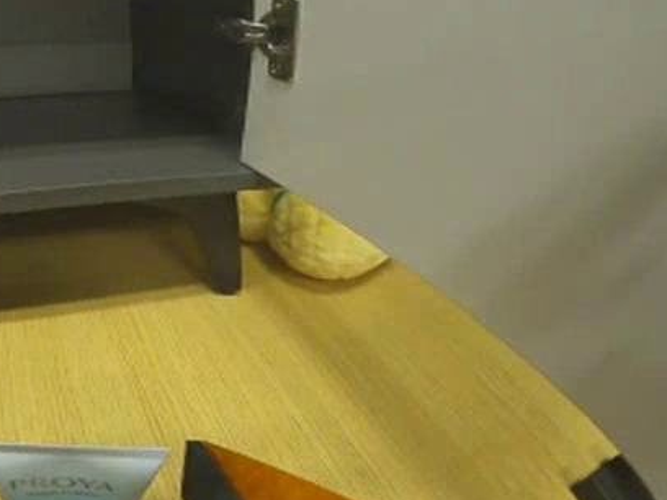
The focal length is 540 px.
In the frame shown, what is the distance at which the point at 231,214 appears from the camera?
36.7 centimetres

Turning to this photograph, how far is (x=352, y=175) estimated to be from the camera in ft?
0.895

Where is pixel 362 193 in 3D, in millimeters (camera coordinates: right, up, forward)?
(15, 31, 270)

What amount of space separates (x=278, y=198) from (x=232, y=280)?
0.083 metres

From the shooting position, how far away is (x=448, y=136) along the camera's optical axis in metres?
0.223

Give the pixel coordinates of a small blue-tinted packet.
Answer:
[69,497]

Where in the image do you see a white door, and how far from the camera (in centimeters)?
(479,164), 21.3 centimeters

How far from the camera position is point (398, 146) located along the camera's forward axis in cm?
24.6

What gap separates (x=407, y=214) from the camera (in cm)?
24.9

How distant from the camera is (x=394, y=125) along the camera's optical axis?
0.803 feet

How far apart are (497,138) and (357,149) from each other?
84 millimetres

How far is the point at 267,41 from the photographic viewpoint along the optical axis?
11.76 inches

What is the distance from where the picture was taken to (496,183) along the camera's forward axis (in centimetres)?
20.9

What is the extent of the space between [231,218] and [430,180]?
0.176 metres

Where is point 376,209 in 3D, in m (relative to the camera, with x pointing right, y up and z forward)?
(0.022, 0.022, 0.263)
